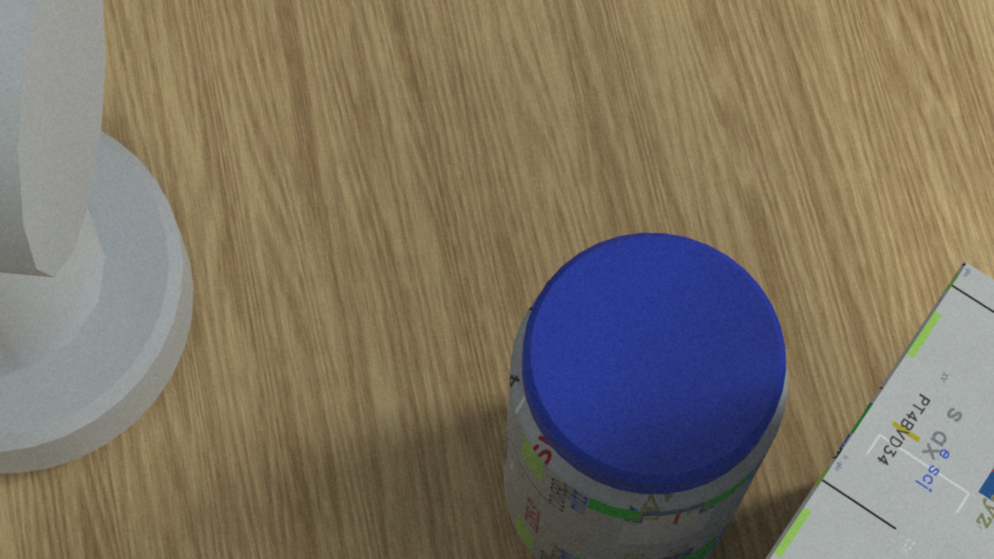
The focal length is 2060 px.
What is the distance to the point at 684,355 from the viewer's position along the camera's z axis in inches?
21.26

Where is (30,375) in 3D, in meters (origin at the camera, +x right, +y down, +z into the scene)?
(-0.147, 0.030, 0.650)

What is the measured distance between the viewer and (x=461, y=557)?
0.667 m

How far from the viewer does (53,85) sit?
51.4 cm

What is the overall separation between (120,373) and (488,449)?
122 millimetres

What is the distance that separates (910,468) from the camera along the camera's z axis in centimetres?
46.0

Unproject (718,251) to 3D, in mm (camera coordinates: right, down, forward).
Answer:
(59, -7, 551)

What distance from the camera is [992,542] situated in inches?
17.91

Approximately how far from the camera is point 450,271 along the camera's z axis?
0.700m

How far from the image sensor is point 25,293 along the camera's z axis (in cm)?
60.2

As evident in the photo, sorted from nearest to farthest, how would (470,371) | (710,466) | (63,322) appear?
(710,466)
(63,322)
(470,371)

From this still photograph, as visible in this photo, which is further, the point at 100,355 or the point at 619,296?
the point at 100,355

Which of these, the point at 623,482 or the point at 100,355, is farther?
the point at 100,355

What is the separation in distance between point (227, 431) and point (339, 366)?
0.043 meters

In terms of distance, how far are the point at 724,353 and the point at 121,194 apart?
8.98 inches

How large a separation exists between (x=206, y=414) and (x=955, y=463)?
11.71 inches

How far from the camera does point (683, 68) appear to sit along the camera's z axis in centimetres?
72.6
